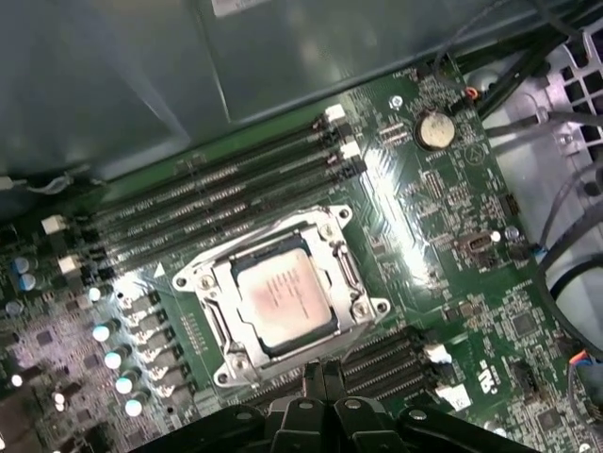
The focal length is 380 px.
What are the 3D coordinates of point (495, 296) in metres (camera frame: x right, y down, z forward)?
(0.114, 0.038, 0.216)

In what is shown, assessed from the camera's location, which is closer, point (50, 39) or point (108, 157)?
point (50, 39)

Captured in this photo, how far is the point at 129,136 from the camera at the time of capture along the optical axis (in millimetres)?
160

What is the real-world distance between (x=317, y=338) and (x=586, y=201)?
0.195m

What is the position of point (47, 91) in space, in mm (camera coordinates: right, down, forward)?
(-72, -40, 106)

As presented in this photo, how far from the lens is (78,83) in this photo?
0.108 m

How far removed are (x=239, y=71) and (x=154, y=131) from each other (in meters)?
0.052

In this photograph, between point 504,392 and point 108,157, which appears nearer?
point 108,157

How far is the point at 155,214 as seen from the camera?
197 mm

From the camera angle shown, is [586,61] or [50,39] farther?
[586,61]

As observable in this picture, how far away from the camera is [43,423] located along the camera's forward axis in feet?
0.628

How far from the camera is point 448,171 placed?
0.214 m

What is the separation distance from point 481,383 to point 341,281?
4.11 inches

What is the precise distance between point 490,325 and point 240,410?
6.78 inches

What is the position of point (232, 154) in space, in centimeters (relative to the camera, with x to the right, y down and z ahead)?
(-3.6, -4.1, 20.1)

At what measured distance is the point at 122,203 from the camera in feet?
0.640

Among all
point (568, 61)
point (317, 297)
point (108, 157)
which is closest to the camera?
point (108, 157)

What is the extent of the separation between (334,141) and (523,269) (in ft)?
0.444

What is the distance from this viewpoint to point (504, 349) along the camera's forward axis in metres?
0.216

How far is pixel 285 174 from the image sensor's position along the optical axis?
20.2 cm

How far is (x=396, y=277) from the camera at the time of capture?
8.28 inches

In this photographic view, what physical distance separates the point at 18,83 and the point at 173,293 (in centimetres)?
12.4

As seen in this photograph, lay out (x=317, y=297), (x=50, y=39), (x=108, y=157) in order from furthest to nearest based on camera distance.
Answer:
(x=317, y=297) > (x=108, y=157) > (x=50, y=39)
